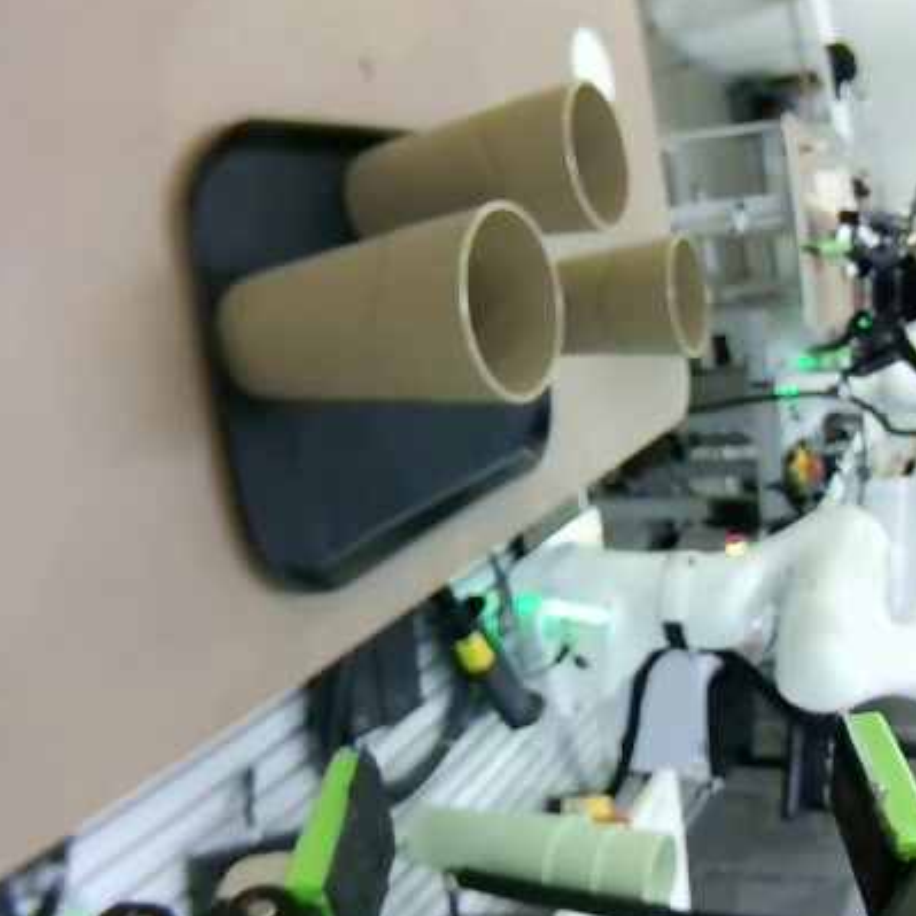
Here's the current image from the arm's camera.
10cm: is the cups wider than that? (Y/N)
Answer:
N.
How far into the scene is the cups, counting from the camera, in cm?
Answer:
32.7cm.
